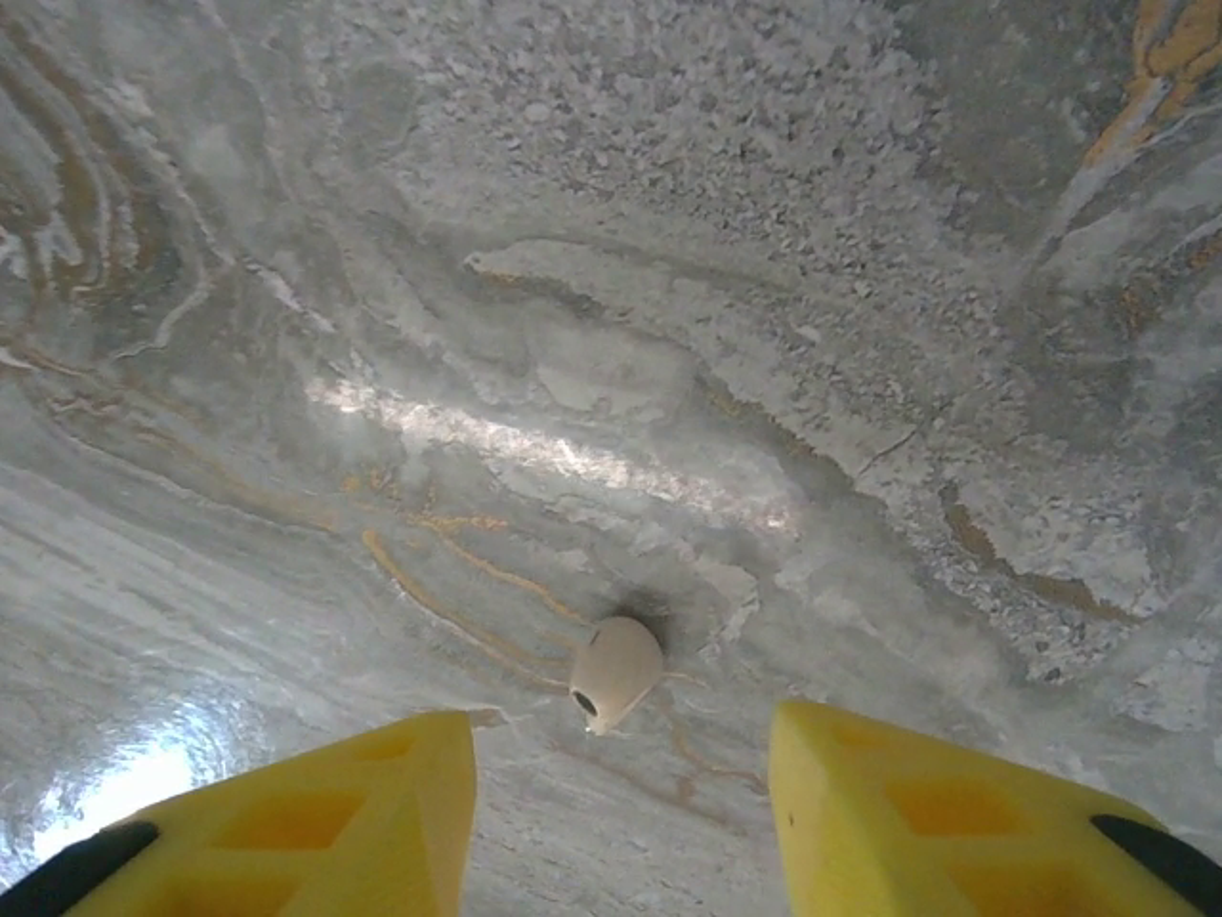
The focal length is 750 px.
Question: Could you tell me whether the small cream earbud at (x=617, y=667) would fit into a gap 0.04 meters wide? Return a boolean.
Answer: true

